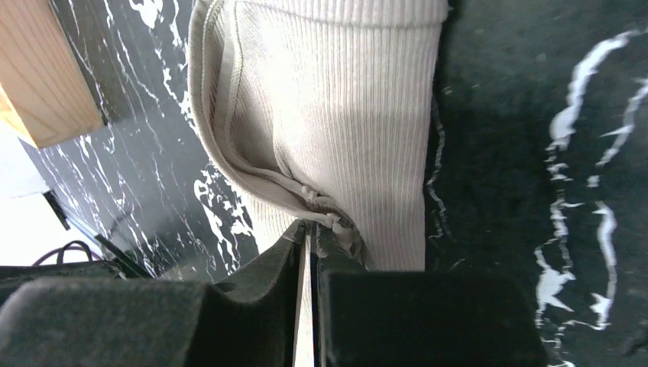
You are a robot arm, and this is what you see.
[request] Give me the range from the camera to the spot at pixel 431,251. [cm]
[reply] 12.6
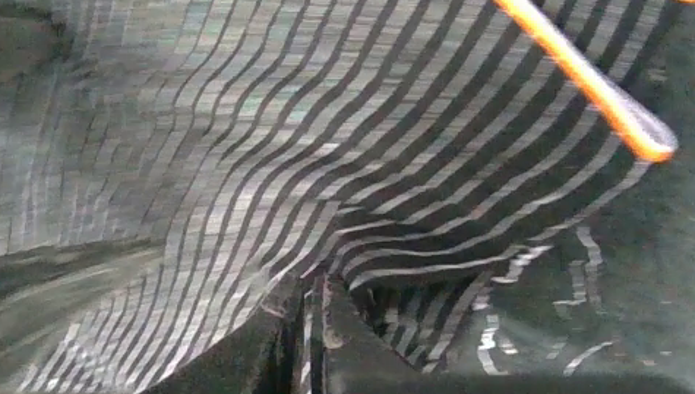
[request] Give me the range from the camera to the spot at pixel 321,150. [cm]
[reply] 14.7
